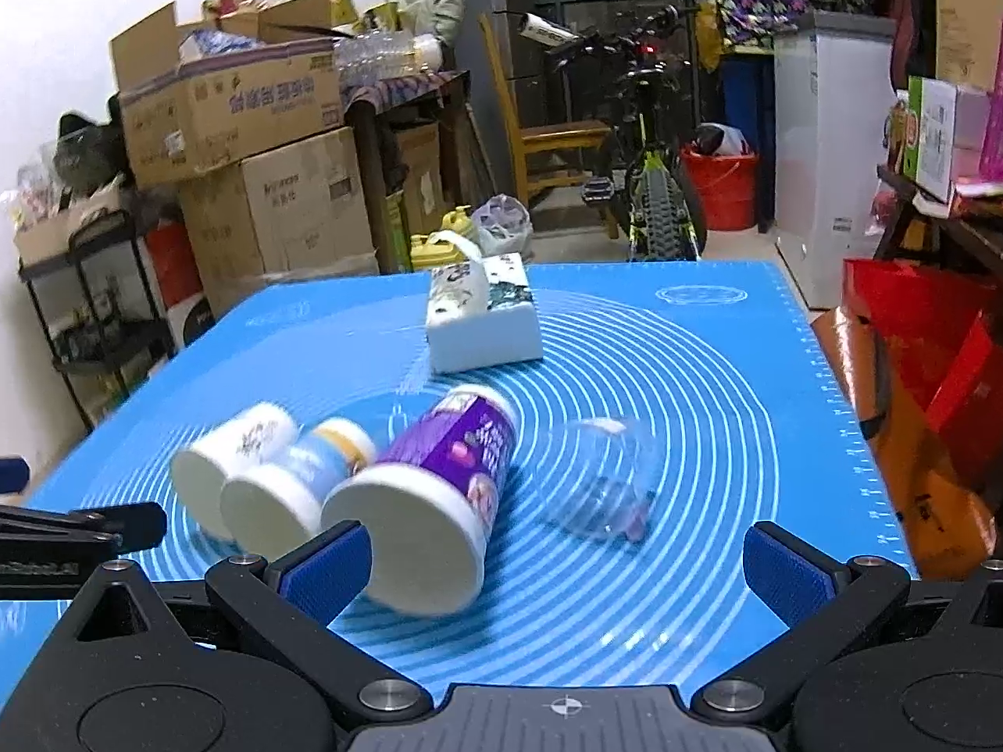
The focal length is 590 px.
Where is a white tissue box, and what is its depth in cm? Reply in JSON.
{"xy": [483, 317], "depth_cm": 45.3}
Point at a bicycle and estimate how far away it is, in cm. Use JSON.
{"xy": [656, 208], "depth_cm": 85.6}
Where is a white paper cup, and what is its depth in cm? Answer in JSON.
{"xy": [253, 436], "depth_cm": 32.8}
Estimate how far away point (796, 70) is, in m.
1.40
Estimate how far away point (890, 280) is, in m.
0.97
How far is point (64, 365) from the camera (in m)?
1.02
